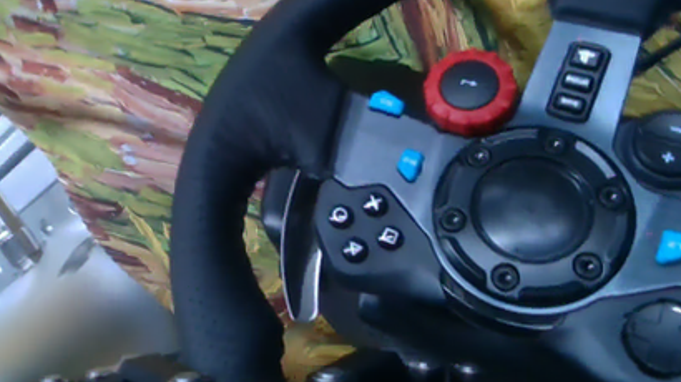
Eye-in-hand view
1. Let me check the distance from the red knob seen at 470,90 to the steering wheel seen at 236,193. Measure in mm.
100
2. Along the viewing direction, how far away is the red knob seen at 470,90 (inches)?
11.5
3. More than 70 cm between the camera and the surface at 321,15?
no
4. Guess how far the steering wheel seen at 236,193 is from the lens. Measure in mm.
299
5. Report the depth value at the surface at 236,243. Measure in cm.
29.4
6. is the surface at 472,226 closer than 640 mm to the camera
yes
